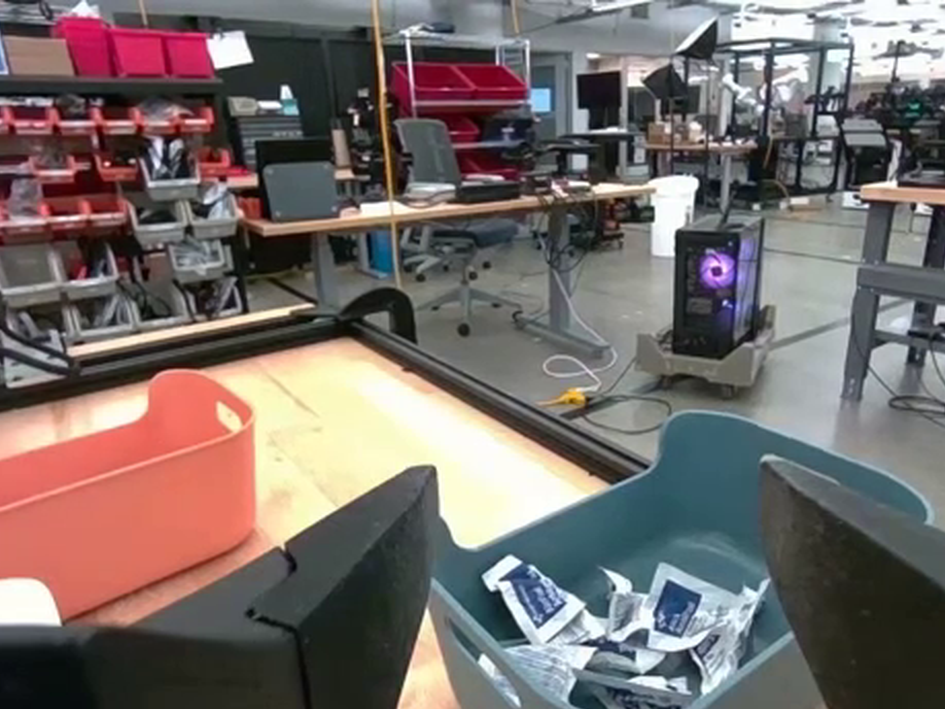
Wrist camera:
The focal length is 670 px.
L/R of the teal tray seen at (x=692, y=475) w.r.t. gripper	Right
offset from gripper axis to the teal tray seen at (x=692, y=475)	Right by 8.3cm, then down by 13.1cm
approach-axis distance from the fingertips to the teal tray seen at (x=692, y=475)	24.0cm
